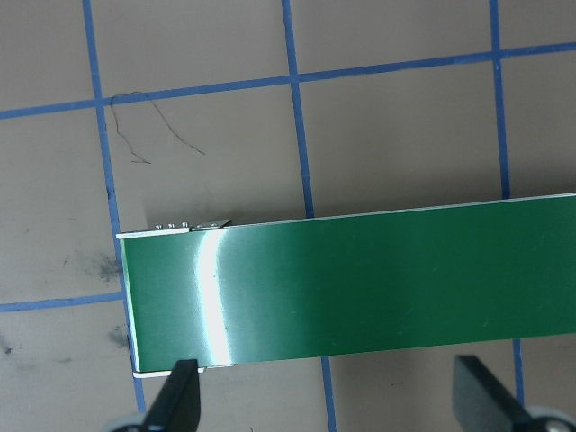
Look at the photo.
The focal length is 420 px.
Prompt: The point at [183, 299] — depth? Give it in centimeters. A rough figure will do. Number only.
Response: 45

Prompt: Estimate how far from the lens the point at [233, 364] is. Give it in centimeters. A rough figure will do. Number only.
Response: 46

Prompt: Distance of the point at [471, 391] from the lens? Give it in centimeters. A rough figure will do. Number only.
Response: 13

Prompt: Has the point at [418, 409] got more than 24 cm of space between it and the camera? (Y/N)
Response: Y.

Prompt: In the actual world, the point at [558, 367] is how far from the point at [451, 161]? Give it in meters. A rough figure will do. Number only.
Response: 0.29

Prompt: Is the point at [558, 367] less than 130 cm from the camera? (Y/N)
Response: Y.

